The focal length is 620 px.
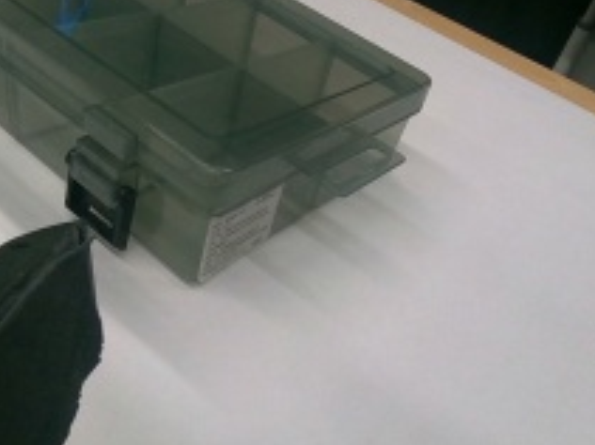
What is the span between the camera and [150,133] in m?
0.179

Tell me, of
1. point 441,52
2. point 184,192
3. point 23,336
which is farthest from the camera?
point 441,52

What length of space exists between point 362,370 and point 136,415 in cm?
7.0

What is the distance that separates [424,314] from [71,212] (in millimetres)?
130

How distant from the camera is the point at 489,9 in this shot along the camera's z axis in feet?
6.605

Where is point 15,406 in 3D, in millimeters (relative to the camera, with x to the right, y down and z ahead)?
(-31, 20, 68)

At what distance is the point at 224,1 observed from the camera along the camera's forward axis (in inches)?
10.95

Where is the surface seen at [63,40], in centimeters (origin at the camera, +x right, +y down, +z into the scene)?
(-7.9, -6.2, 20.7)

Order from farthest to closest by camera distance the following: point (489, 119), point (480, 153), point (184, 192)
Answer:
point (489, 119), point (480, 153), point (184, 192)

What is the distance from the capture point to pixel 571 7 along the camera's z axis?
188.4cm

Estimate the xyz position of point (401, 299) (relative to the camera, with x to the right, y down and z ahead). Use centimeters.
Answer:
(3.8, 2.8, 22.4)

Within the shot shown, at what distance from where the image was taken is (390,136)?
0.261 metres

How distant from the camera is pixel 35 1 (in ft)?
0.849

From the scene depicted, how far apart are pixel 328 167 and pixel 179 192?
0.054 metres

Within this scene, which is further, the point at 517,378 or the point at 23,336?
the point at 517,378

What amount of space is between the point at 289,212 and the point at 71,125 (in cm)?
8.0

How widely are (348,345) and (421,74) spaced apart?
12.4 centimetres

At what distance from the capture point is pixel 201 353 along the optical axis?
186mm

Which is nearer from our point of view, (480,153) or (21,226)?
(21,226)

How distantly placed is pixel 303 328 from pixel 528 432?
79 millimetres

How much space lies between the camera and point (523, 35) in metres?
1.995

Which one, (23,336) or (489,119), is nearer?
(23,336)

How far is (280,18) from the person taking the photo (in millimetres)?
291
